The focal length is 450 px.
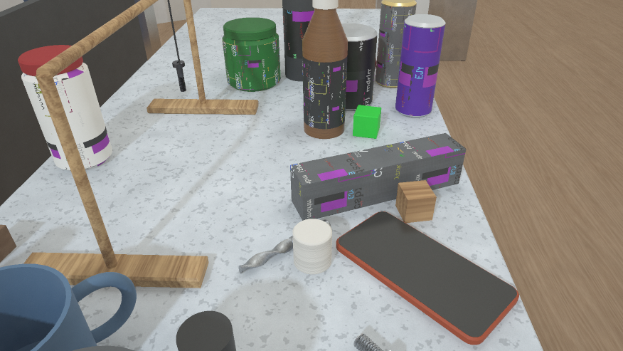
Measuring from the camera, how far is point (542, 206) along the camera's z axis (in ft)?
5.056

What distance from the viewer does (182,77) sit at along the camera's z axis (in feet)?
1.861

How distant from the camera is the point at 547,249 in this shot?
1.364 m

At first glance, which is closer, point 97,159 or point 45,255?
point 45,255

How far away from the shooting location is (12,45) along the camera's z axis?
0.739 m

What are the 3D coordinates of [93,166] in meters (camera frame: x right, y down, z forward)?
(-0.261, -0.010, 0.533)

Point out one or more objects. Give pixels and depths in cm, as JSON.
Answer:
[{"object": "can", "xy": [419, 64], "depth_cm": 59.3}, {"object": "cylinder", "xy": [312, 246], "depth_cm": 37.3}, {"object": "jar", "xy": [74, 105], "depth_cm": 48.7}, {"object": "phone", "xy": [429, 276], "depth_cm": 37.9}]

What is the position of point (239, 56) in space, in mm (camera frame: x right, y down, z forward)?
(-111, -183, 685)

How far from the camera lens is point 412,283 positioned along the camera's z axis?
37.3cm

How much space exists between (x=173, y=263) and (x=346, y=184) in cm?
17.9

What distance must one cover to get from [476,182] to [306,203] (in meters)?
1.370

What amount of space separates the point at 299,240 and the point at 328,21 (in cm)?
27.5

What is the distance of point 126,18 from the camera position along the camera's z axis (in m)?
0.399

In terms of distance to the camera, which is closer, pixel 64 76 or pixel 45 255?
pixel 45 255

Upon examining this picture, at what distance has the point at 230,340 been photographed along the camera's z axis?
25.6 cm

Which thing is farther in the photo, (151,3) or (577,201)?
(577,201)

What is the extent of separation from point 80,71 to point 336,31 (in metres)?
0.288

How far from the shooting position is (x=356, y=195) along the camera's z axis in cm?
45.8
